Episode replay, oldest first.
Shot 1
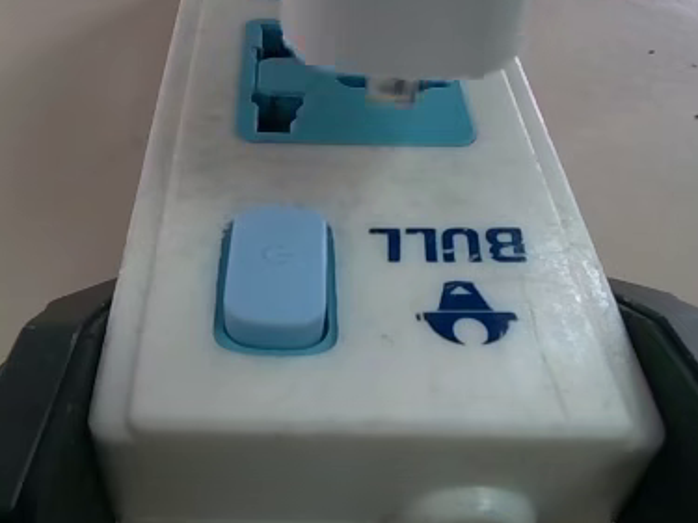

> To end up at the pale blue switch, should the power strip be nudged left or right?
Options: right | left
left
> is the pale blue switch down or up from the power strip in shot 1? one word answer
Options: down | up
up
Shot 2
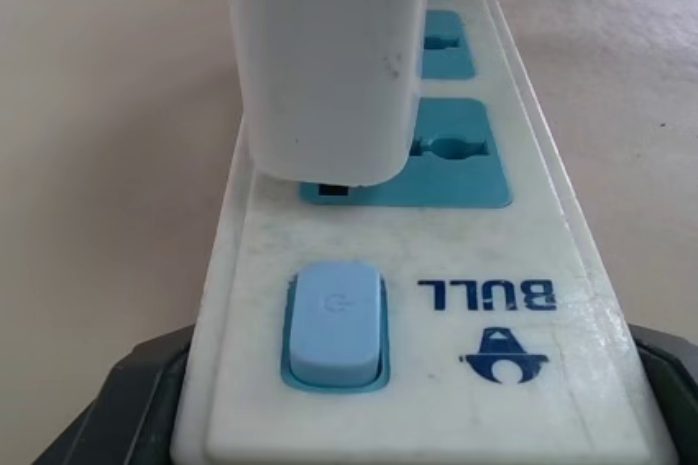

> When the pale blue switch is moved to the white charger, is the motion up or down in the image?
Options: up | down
up
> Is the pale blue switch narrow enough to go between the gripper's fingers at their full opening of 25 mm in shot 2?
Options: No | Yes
Yes
